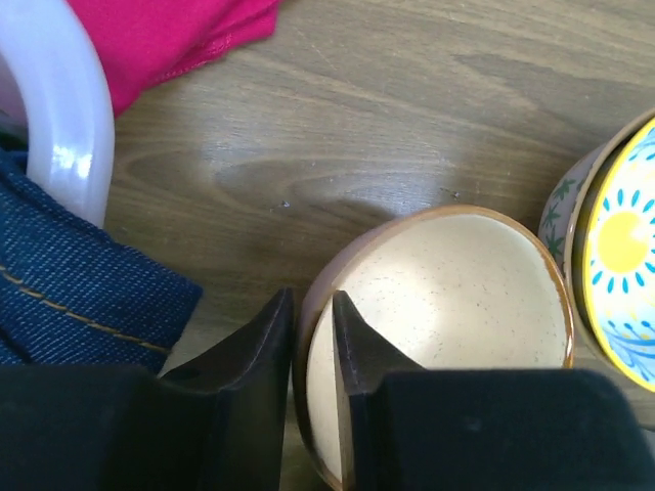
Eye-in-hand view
1. In this picture, how far from the camera is the tan bowl @ x=461, y=297 in millimeters? A rough figure will do. Return JSON.
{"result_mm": 179}
2. Could you work out the distance between the white plastic basket @ x=72, y=102 and the floral bowl @ x=624, y=257 in millimeters? A rough figure will do. Return JSON.
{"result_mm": 237}
3. Please report how much more distance separates the camera from the point at x=427, y=315 than from the white plastic basket @ x=72, y=102. (Unit: millimeters) A rough figure will do. Return JSON.
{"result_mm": 118}
4. The red cloth @ x=175, y=35 vs the point at x=411, y=122: is the first one nearer the camera? Return JSON.
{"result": true}
5. Can you tell me whether the point at x=80, y=264 or the point at x=441, y=56 is closer to the camera? Return JSON.
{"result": "point at x=80, y=264"}
6. how far away is the floral bowl @ x=624, y=257 from the camera in this shot
(Unit: millimeters) A rough figure will do. Return JSON.
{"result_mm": 201}
7. Which is closer to the camera if you compare the point at x=171, y=394 and the point at x=564, y=182? Return JSON.
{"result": "point at x=171, y=394"}
